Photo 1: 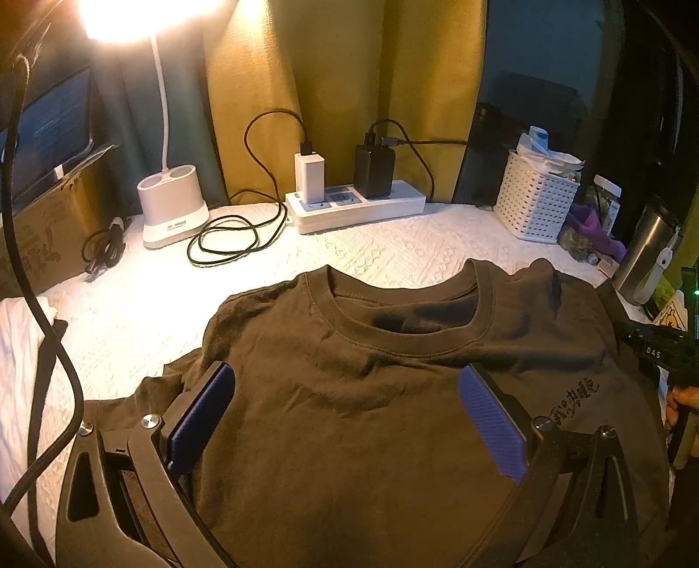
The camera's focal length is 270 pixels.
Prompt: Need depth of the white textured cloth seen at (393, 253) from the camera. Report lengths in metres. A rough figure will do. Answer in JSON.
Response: {"value_m": 0.30}

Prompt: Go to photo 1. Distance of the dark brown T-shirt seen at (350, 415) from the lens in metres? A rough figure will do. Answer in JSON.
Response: {"value_m": 0.16}

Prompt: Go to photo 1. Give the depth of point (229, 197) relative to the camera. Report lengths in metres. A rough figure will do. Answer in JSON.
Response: {"value_m": 0.37}

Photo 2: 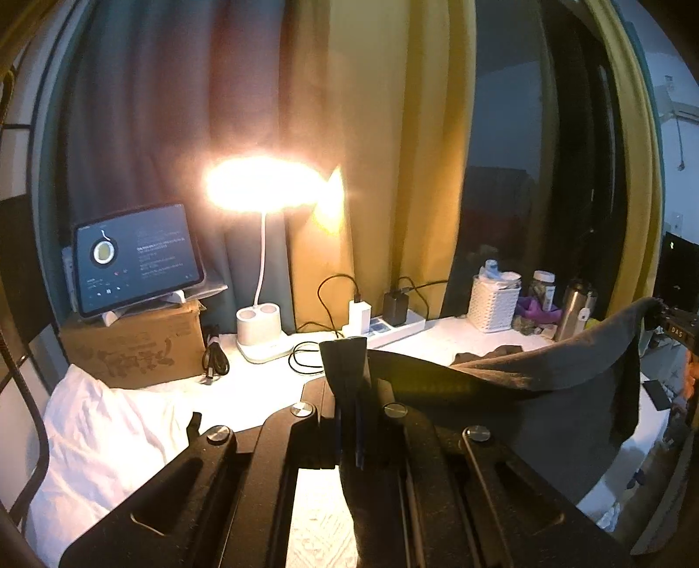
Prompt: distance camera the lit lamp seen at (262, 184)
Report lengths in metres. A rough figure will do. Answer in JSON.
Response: {"value_m": 0.38}

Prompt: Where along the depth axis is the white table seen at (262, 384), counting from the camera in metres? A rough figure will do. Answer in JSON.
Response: {"value_m": 0.42}

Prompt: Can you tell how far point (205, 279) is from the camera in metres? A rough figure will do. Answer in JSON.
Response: {"value_m": 0.41}

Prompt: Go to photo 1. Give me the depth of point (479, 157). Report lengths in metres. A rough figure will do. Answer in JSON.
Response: {"value_m": 0.34}

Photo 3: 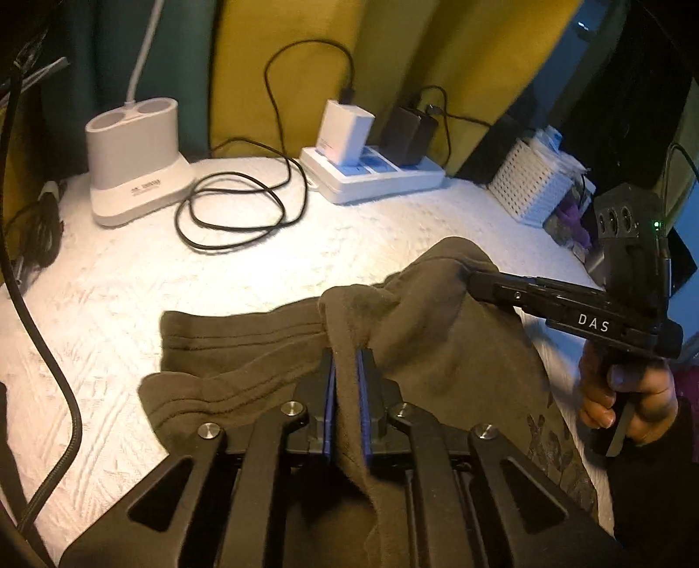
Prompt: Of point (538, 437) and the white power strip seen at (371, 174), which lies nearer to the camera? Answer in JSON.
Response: {"value": "point (538, 437)"}

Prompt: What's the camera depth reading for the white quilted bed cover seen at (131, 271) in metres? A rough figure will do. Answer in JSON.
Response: {"value_m": 0.13}

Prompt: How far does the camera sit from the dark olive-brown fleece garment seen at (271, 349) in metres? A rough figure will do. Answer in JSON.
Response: {"value_m": 0.13}

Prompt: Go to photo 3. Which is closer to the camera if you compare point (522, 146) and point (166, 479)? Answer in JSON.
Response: {"value": "point (166, 479)"}

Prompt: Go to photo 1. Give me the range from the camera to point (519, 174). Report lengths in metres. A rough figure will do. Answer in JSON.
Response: {"value_m": 0.31}

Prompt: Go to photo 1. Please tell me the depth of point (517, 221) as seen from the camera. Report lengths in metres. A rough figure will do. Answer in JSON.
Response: {"value_m": 0.33}

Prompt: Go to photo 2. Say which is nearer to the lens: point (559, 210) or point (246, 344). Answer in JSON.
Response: {"value": "point (246, 344)"}

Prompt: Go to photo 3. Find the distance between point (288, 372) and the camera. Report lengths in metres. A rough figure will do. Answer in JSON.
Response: {"value_m": 0.12}

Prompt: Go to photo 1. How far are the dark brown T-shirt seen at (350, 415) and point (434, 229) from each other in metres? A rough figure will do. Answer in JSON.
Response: {"value_m": 0.27}

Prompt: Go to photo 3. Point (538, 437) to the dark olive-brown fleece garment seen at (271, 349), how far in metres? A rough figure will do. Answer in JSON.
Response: {"value_m": 0.19}

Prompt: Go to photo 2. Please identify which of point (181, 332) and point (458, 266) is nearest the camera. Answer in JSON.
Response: {"value": "point (181, 332)"}

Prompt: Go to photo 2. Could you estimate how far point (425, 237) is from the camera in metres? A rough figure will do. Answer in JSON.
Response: {"value_m": 0.55}

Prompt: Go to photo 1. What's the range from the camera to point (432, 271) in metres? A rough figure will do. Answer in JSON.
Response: {"value_m": 0.28}

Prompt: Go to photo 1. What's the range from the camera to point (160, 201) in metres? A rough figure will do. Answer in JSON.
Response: {"value_m": 0.28}

